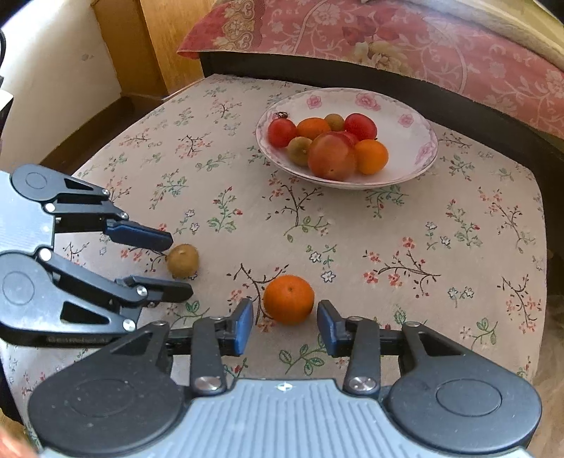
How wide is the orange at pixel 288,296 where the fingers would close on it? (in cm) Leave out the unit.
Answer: 2.8
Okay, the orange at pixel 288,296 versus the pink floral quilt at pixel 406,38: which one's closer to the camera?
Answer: orange
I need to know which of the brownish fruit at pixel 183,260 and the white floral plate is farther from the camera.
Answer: white floral plate
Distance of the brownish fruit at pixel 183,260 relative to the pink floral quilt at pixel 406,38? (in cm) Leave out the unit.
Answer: 35.5
